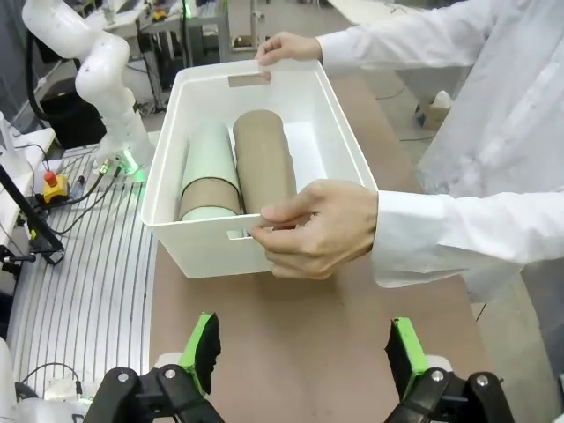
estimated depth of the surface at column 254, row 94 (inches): 22.4
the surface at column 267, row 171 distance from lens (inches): 16.0
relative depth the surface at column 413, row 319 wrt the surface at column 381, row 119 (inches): -13.4
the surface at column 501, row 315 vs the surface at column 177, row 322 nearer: surface at column 177, row 322
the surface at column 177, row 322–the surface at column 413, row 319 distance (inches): 16.6
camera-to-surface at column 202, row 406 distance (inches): 3.1
